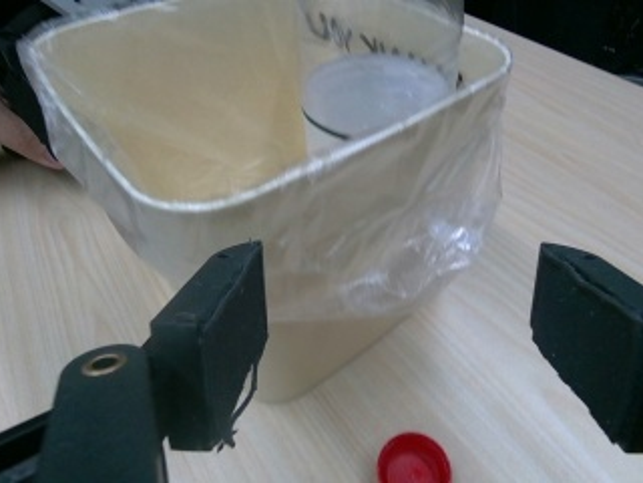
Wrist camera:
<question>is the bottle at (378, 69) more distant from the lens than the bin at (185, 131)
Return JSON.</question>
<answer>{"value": false}</answer>
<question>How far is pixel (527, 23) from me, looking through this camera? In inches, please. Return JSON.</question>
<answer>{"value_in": 61.2}</answer>
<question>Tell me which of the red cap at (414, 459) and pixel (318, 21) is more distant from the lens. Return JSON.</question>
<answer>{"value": "red cap at (414, 459)"}</answer>
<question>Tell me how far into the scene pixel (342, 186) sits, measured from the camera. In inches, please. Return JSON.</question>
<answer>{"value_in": 5.3}</answer>
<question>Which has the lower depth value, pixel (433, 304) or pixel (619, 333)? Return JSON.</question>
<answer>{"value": "pixel (619, 333)"}</answer>
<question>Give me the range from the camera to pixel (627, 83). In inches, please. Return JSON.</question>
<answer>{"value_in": 16.8}</answer>
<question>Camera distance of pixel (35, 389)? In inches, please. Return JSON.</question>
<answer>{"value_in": 9.5}</answer>
